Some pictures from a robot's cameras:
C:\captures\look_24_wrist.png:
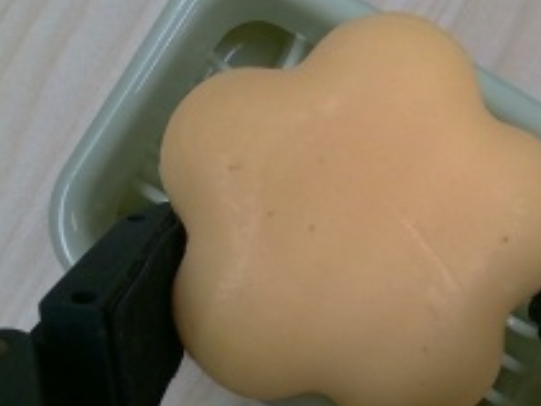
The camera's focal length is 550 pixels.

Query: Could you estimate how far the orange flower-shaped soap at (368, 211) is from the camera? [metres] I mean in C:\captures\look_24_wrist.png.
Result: 0.076 m
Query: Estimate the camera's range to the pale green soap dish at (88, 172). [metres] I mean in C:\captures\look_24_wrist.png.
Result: 0.124 m
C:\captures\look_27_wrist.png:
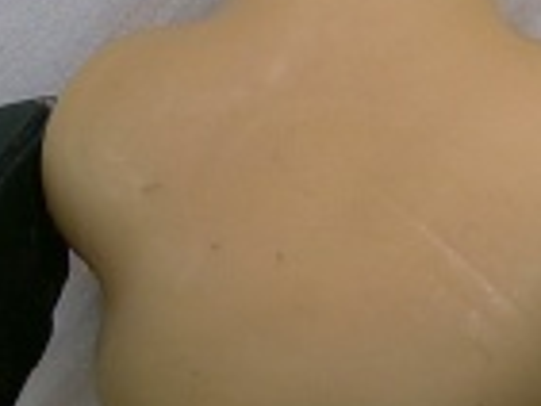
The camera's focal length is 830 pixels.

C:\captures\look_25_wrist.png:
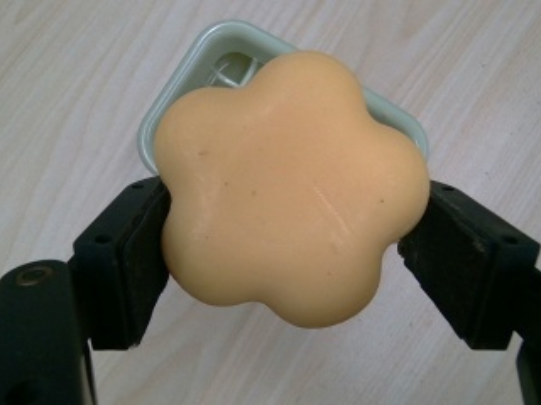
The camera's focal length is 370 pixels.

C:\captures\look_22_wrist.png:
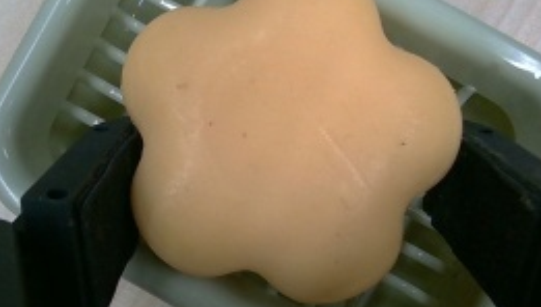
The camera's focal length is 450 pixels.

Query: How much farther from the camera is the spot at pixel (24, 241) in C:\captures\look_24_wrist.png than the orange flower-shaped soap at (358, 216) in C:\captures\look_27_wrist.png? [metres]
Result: 0.088 m
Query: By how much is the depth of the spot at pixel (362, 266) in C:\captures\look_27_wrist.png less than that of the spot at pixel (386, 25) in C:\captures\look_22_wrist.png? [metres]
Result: 0.037 m
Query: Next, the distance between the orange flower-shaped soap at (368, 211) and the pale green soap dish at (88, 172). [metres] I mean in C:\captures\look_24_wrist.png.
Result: 0.072 m
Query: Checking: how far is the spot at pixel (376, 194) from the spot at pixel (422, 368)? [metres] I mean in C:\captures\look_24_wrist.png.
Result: 0.024 m
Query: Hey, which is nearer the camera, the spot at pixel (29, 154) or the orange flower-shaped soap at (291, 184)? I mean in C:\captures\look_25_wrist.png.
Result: The orange flower-shaped soap at (291, 184)
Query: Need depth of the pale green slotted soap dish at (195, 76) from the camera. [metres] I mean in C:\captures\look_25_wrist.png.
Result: 0.175 m
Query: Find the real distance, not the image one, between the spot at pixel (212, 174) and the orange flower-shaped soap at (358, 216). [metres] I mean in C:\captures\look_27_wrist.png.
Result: 0.013 m
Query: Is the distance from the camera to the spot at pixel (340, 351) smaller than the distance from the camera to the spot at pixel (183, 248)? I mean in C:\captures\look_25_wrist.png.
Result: No
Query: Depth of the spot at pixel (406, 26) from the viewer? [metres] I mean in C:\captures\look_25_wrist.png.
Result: 0.208 m
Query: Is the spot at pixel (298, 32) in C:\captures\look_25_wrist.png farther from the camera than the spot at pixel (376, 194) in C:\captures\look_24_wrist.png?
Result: Yes
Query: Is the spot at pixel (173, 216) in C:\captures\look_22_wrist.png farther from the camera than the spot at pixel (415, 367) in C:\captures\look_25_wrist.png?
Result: No
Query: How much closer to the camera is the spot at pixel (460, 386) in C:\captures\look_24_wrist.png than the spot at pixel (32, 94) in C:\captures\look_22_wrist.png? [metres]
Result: 0.027 m
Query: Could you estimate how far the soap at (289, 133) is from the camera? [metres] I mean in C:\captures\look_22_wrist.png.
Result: 0.076 m
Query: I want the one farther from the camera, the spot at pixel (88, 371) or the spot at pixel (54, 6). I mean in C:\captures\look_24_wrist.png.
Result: The spot at pixel (54, 6)
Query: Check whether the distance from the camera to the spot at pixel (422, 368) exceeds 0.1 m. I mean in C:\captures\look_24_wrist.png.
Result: No
